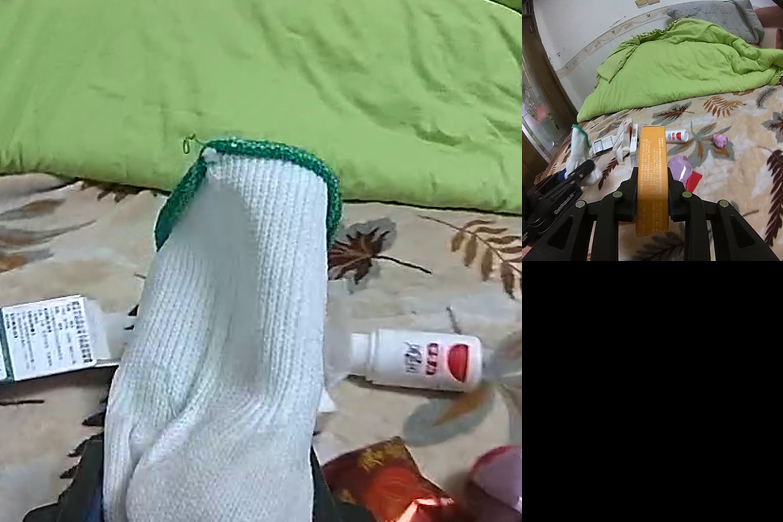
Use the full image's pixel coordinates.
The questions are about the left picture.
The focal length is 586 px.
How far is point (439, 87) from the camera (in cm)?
57.4
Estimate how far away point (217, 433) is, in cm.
9.1
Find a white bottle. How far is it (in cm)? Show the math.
Location: (422, 361)
Edge pixels: (413, 388), (418, 331)
Size in pixels = sqrt((418 - 413)^2 + (388 - 331)^2) = 57 px
Real size ≈ 2.9 cm
Distance from the camera = focal length * real size / size in pixels = 586 * 2.9 / 57 = 29.8 cm
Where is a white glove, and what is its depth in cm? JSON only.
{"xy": [223, 426], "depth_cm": 9.2}
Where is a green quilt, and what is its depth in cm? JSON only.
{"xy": [223, 36], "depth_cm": 52.9}
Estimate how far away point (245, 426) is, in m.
0.09
